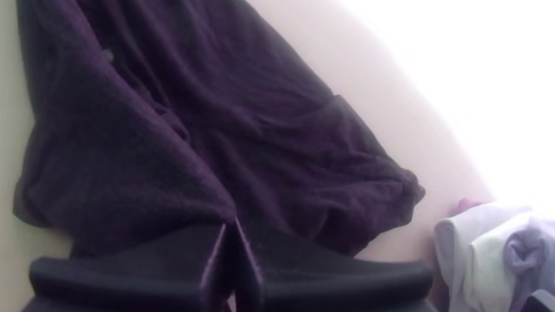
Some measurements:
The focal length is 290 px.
Question: Am I right that the point at 215,156 is closer to the camera than the point at 430,19, or not?
Answer: Yes

Question: What distance is the point at 304,129 from the camera at? Roughly is fine.
Answer: 0.22 m

Question: For this image, determine the depth of the point at 317,224. Roughly is fine.
Answer: 0.18 m

Question: Say the depth of the point at 472,209. Roughly is fine.
Answer: 0.25 m

